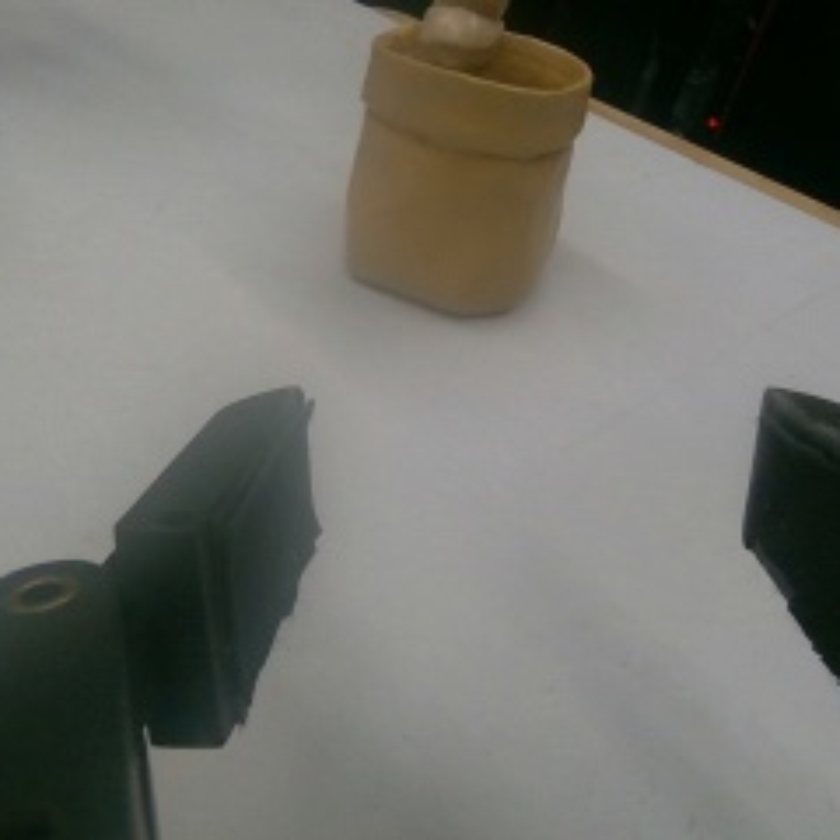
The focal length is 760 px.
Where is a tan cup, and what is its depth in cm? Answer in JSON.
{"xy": [470, 134], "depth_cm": 21.7}
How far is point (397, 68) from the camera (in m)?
0.21
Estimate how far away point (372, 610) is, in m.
0.16
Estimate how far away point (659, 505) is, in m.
0.20
